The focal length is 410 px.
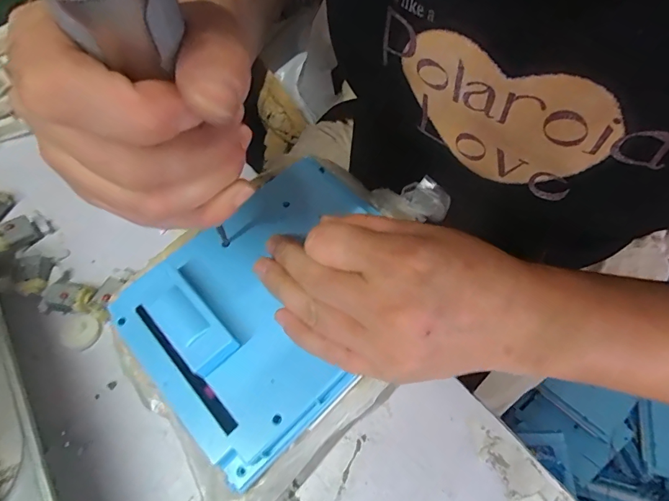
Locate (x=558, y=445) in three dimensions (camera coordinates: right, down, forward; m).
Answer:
(0.363, 0.315, 0.668)

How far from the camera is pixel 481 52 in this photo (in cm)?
16.6

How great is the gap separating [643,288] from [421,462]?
0.513 ft

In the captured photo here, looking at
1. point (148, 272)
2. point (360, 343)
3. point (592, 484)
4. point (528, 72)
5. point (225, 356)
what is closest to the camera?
point (528, 72)

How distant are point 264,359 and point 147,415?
0.10 m

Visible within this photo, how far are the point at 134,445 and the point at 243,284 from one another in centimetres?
12.2

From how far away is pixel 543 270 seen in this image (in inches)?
8.03

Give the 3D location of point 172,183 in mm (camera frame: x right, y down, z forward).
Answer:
(-56, -23, 146)

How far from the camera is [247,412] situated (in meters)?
0.21

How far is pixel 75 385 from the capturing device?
0.28m

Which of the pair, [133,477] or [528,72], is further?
[133,477]

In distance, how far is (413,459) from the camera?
9.92 inches

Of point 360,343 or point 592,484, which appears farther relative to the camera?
point 592,484

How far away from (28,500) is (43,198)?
0.23 m

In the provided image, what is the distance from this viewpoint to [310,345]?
0.21 metres

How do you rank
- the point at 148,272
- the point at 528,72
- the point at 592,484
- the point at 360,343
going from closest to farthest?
the point at 528,72
the point at 360,343
the point at 148,272
the point at 592,484

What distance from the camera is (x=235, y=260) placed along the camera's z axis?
0.25m

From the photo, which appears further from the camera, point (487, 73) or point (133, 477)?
point (133, 477)

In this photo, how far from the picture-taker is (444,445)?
10.02 inches

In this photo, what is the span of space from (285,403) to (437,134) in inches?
6.57

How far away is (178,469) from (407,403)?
14.2 centimetres

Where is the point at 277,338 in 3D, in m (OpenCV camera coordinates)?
(-0.030, 0.047, 0.226)

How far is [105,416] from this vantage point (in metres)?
0.27
